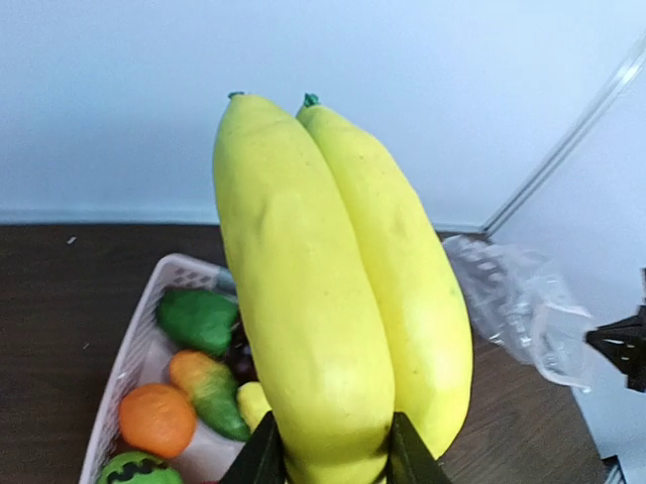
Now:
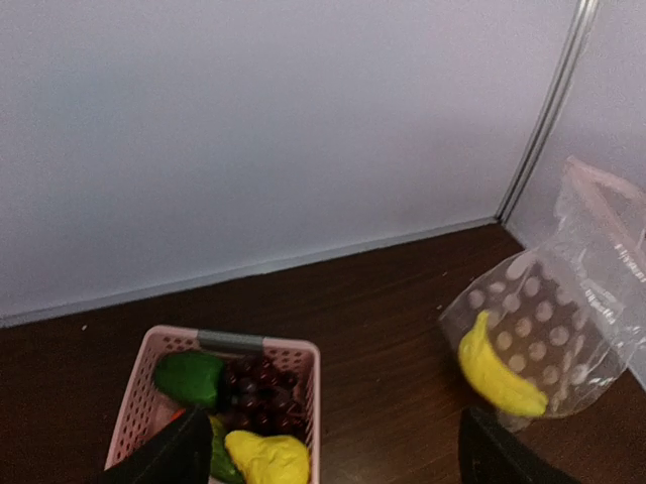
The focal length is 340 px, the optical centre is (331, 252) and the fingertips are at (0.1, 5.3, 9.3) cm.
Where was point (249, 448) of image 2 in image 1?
[268, 403]
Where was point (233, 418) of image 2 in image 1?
[247, 369]
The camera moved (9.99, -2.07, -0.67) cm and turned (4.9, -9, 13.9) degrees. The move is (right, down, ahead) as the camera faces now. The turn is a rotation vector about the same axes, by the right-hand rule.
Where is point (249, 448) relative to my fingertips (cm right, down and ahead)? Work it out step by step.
Match in image 1: (268, 403)
Lens distortion: too large to triangulate
Depth ≈ 27.8 cm
Right of the camera ≈ -7.7 cm
Down from the camera ≈ 18.5 cm
From the fingertips = (right, down, depth) - fingertips = (-7.7, 18.5, 27.8) - (0.1, 5.3, 9.3) = (-7.8, 13.2, 18.5) cm
Between the fingers? no
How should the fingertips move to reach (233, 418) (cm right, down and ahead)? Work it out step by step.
Match in image 1: (247, 369)
Lens distortion: too large to triangulate
Depth ≈ 31.2 cm
Right of the camera ≈ -10.1 cm
Down from the camera ≈ 17.2 cm
From the fingertips = (right, down, depth) - fingertips = (-10.1, 17.2, 31.2) - (0.1, 5.3, 9.3) = (-10.2, 11.9, 21.9) cm
Between the fingers? no
